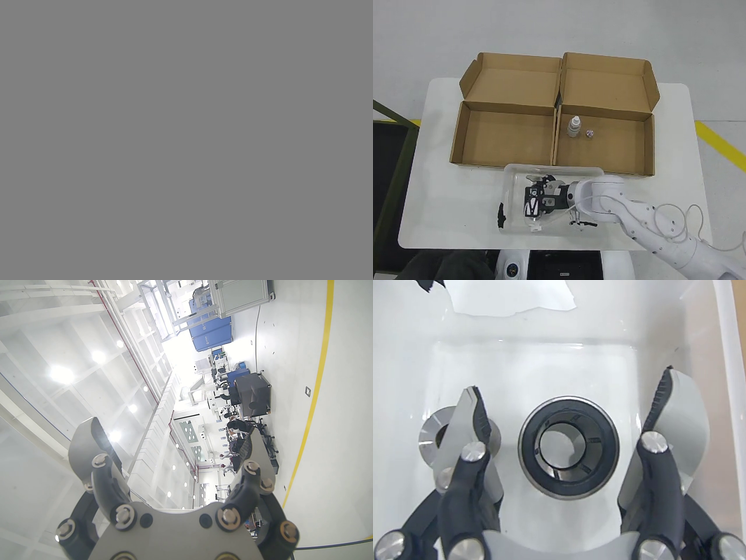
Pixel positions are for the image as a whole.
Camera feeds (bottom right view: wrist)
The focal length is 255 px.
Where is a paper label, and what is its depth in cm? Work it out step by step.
Pixel: (507, 287)
Endpoints: (445, 287), (568, 287)
Span in pixels = 568 - 445 = 123 px
Physical span ≈ 7.1 cm
Depth = focal length × physical span / span in pixels = 255 × 7.1 / 123 = 14.7 cm
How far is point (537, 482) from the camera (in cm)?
12.3
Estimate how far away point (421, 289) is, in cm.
14.6
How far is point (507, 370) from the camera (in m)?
0.206
